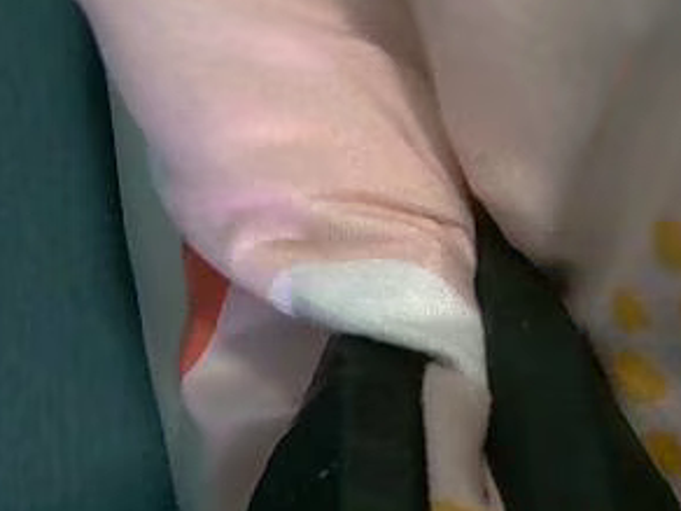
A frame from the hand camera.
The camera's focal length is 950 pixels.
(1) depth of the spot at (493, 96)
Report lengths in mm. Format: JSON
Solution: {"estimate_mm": 86}
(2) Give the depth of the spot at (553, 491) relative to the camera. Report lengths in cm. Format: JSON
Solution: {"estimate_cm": 6.9}
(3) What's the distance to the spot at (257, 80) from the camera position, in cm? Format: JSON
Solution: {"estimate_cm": 9.7}
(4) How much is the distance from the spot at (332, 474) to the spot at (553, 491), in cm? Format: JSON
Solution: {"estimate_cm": 1.6}
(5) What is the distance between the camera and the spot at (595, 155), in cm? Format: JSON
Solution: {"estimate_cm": 8.1}
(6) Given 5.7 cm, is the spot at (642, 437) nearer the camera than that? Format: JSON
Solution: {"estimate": false}
